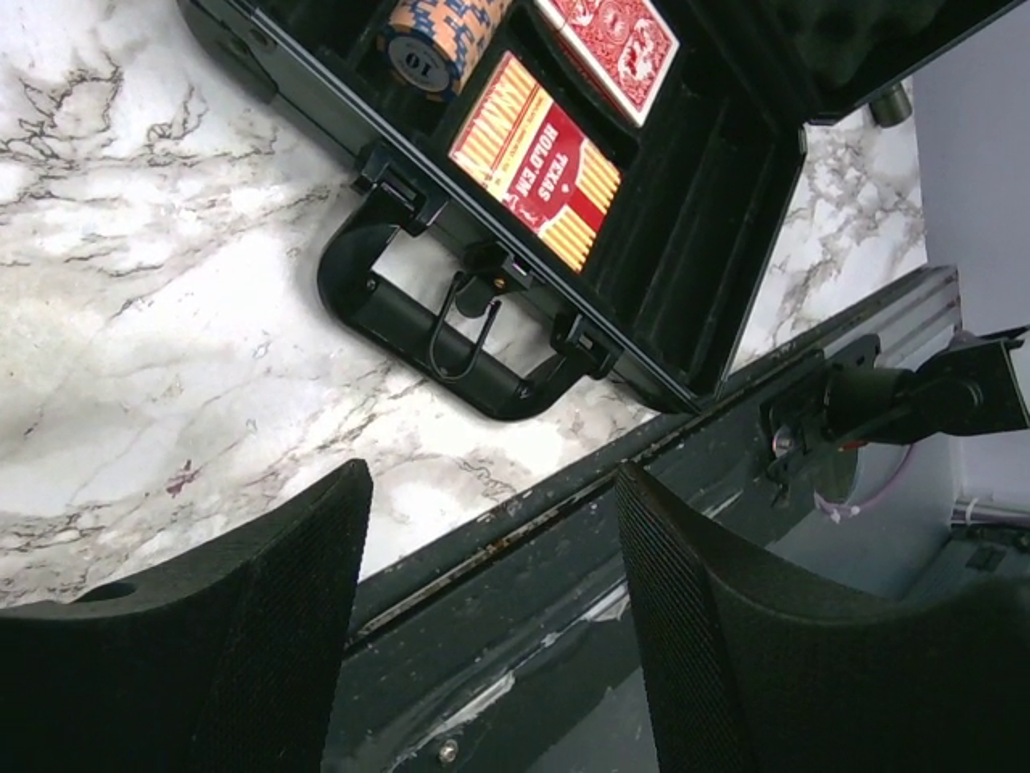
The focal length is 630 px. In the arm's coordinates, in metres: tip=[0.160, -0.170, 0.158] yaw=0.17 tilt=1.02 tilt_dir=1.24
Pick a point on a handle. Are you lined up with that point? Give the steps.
Handle: pixel (366, 301)
Spot straight below the gripper: (287, 431)
Gap right in the picture ~ 0.026 m
Gap up in the picture ~ 0.054 m
Picture right, in the arm's axes = (cos(yaw), sin(yaw)) = (cos(0.17), sin(0.17)) = (0.986, 0.169)
Picture up, in the arm's axes = (-sin(yaw), cos(yaw)) = (-0.169, 0.986)
Move = gap right * picture right + gap up * picture up = 0.026 * (0.986, 0.169) + 0.054 * (-0.169, 0.986) = (0.017, 0.058) m
Target = tip + move = (0.160, -0.170) + (0.017, 0.058) = (0.177, -0.112) m
Length of the move = sqrt(0.017**2 + 0.058**2) = 0.060 m
Lined up (within 0.02 m)? 0.060 >= 0.02, so no
